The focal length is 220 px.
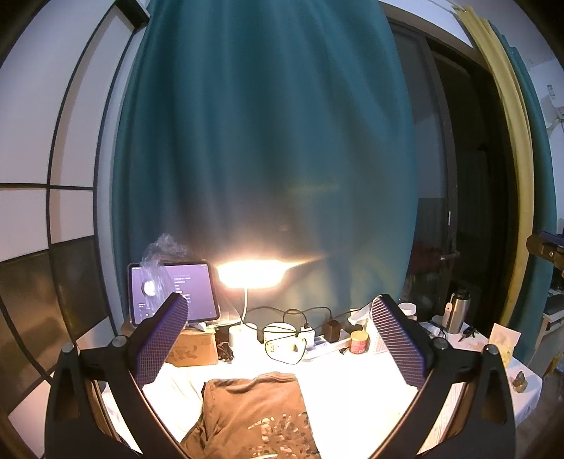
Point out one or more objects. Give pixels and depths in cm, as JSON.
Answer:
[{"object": "teal curtain", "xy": [264, 141], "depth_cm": 53.9}, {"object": "lit lamp", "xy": [250, 272], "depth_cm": 50.0}, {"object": "brown garment", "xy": [253, 417], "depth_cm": 33.8}, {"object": "tablet", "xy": [197, 288], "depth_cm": 55.7}, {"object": "steel flask", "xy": [458, 311], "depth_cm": 55.2}, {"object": "white table cover", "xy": [352, 388], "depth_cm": 43.9}]

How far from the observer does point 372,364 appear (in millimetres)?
524

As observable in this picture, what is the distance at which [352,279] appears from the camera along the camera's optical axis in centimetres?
63.1

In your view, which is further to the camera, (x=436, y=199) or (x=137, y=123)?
(x=436, y=199)

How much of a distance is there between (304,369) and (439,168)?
86.4 centimetres

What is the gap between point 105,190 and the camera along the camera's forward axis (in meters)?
0.46

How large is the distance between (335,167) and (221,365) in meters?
0.63

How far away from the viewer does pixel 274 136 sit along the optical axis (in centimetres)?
53.1

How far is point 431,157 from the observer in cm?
66.6

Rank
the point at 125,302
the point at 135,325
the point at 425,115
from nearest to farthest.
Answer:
the point at 135,325 < the point at 125,302 < the point at 425,115

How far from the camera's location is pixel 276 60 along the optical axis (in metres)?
0.47

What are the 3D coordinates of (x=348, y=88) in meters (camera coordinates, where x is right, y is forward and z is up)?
(0.180, 0.464, 0.386)

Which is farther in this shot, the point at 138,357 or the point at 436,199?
the point at 436,199

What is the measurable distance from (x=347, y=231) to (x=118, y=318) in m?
0.73

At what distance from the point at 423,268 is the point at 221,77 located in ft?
3.25

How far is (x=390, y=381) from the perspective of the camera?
436 mm

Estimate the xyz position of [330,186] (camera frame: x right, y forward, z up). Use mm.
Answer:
(129, 546, 125)

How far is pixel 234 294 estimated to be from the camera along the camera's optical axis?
611mm
